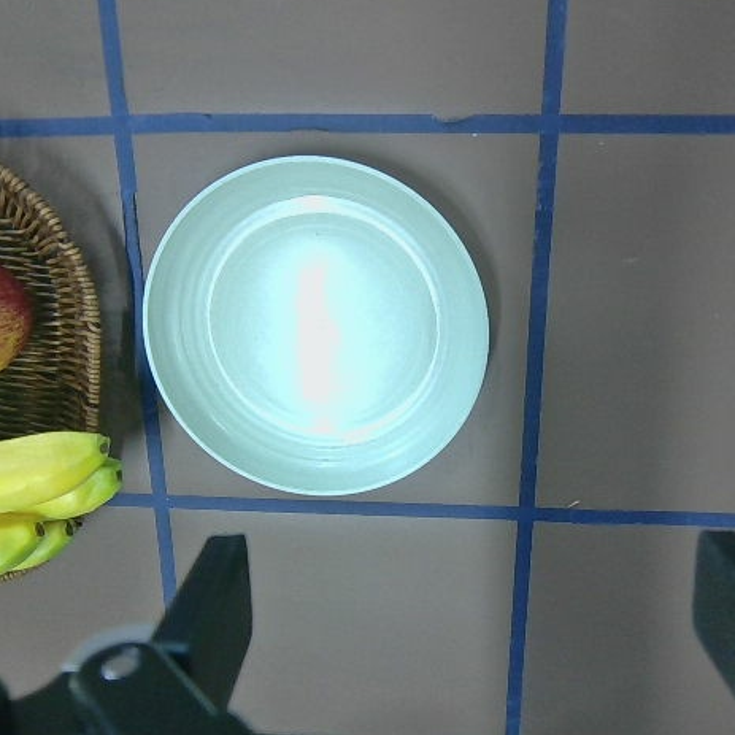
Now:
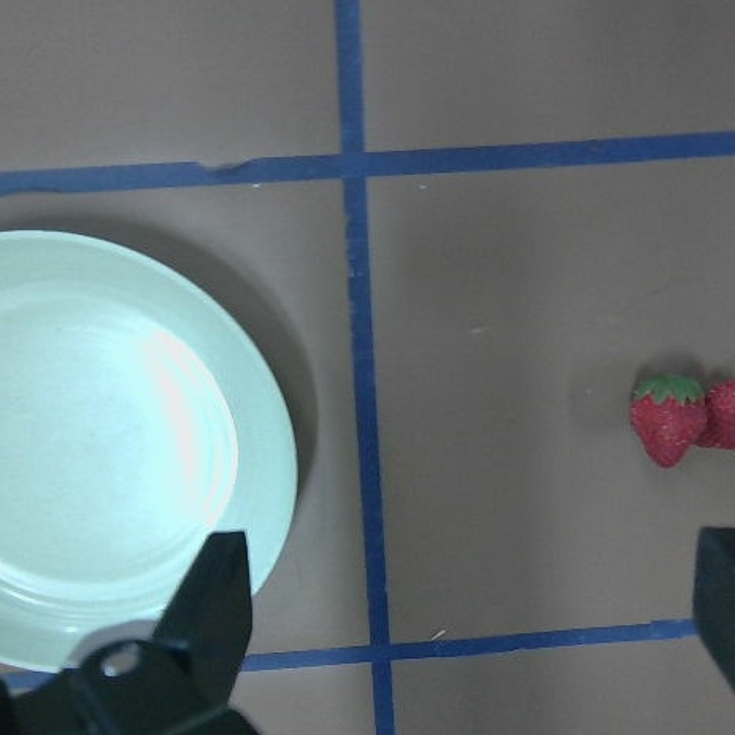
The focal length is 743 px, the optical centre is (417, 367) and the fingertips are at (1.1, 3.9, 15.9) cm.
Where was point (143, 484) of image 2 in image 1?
[371, 356]
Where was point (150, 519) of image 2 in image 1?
[372, 383]
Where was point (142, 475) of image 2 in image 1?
[370, 348]
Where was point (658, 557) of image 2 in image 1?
out of view
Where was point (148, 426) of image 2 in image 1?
[378, 312]
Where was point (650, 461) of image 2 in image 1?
out of view
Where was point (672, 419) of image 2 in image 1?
out of view
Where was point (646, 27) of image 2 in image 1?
out of view
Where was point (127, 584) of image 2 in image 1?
[356, 432]
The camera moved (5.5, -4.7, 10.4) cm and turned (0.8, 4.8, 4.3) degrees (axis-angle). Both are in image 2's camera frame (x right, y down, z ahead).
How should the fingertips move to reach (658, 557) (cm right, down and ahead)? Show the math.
In image 1: out of view, so can't triangulate
Estimated depth ~ 36.5 cm
Right of the camera = (x - centre x) * depth / focal length = (658 - 417) * 36.5 / 743 = 11.8 cm
Down from the camera = (y - centre y) * depth / focal length = (557 - 367) * 36.5 / 743 = 9.3 cm
Offset = (right, down, depth) - fingertips = (11.8, 9.3, 36.5) - (1.1, 3.9, 15.9) = (10.7, 5.4, 20.6) cm
If I closed now, would that point be between the fingertips? no
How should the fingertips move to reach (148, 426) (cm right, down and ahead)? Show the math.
In image 1: (378, 312)
Lens distortion: small
Corrected for the turn = (378, 312) rotated by (-0.8, -4.8, -4.3) degrees = (312, 327)
Parallax in x = 312 - 148 = 164 px
Pixels from centre = 312 - 417 = -105 px
Depth = (focal length * move right - pixels from centre * move ahead) / parallax = (743 * 5.5 - (-105) * 10.4) / 164 = (4086.5 - (-1092)) / 164 = 5178.5 / 164 = 31.6 cm
Right of the camera = (x - centre x) * depth / focal length = (148 - 417) * 31.6 / 743 = -11.4 cm
Down from the camera = (y - centre y) * depth / focal length = (426 - 367) * 31.6 / 743 = 2.5 cm
Offset = (right, down, depth) - fingertips = (-11.4, 2.5, 31.6) - (1.1, 3.9, 15.9) = (-12.5, -1.4, 15.7) cm
If I closed now, would that point be between the fingertips? no
